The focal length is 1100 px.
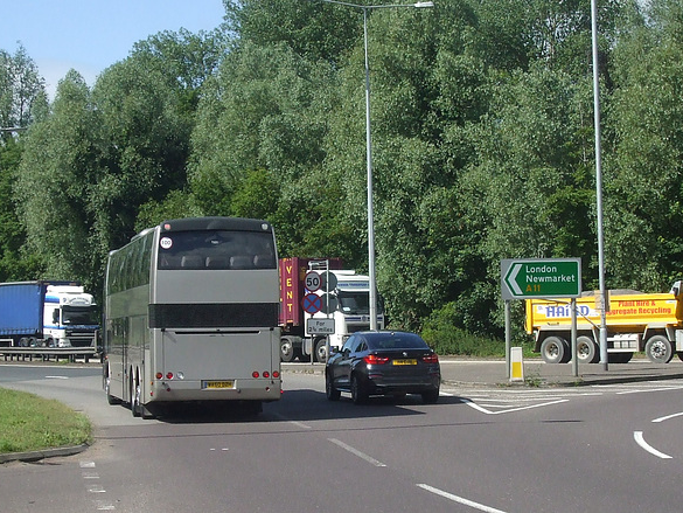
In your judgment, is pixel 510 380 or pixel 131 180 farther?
pixel 131 180

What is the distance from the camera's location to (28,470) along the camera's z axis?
13472 mm

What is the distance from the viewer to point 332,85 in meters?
64.3

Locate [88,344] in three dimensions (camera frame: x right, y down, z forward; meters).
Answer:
(-13.78, 4.76, 59.91)

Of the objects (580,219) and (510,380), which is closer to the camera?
(510,380)

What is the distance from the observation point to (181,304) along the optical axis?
1939 cm

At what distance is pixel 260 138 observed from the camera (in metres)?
61.6

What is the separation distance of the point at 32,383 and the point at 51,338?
26.4 m

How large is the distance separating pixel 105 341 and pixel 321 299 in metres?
15.5

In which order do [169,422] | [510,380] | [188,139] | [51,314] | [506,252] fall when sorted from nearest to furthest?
1. [169,422]
2. [510,380]
3. [506,252]
4. [51,314]
5. [188,139]

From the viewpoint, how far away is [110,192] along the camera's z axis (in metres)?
65.9

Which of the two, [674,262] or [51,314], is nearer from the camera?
[674,262]

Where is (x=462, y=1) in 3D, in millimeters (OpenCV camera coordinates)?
(5630, -11801, 50974)

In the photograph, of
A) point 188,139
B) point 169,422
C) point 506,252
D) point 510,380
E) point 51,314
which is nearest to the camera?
point 169,422

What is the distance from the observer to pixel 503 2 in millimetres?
66329

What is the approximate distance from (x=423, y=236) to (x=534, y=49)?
22.1 meters

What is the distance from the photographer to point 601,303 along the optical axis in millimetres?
31371

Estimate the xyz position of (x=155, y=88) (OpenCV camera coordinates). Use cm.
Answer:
(-1164, -1055, 6906)

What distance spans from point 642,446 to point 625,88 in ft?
114

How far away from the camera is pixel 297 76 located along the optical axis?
63.8 m

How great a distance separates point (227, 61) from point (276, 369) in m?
55.7

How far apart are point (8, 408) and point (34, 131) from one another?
50.0 meters

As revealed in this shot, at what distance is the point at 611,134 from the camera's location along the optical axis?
48069mm
